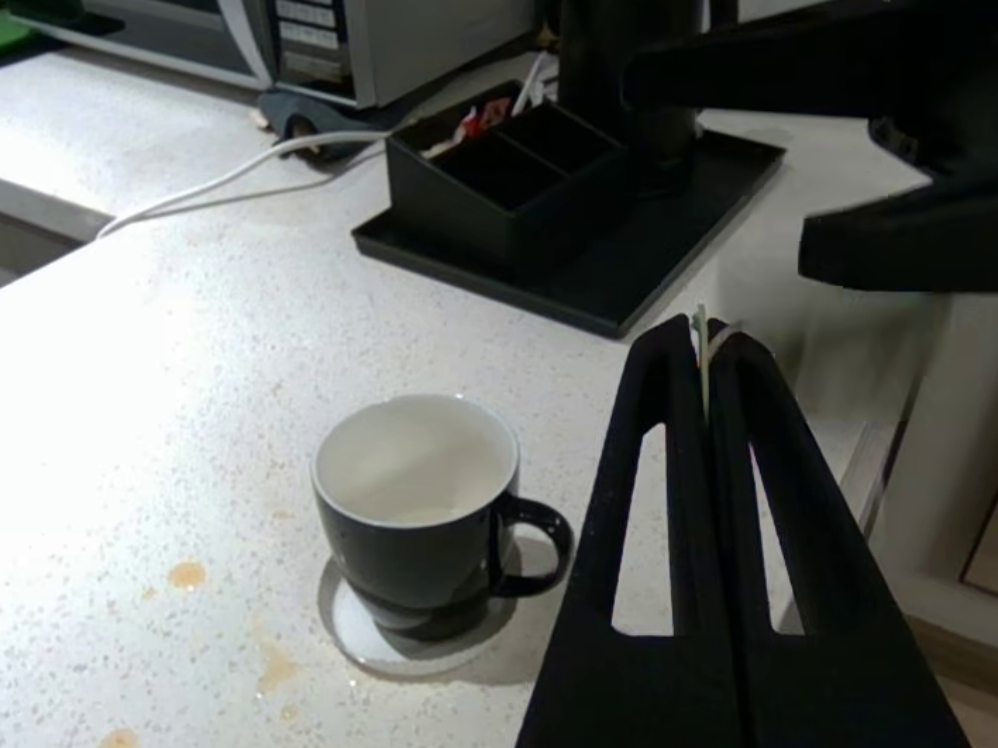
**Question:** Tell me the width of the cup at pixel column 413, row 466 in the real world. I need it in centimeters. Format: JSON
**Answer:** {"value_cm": 8.9}

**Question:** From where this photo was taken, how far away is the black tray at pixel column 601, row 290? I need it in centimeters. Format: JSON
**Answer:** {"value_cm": 69.0}

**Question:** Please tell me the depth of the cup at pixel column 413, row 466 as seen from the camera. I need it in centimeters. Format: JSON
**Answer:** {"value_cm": 41.7}

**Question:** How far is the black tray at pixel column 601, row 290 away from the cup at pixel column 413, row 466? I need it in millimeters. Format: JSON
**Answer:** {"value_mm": 306}

